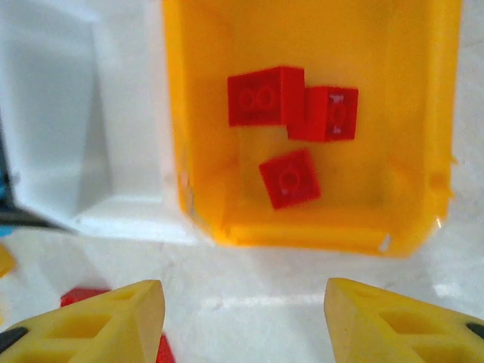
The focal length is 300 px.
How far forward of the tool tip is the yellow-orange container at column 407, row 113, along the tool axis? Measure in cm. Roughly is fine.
Looks like 8 cm.

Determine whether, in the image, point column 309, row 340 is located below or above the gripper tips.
Point column 309, row 340 appears below the gripper tips in the image.

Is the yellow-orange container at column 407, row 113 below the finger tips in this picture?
No.

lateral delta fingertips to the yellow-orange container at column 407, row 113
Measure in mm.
My estimate is 82 mm right.

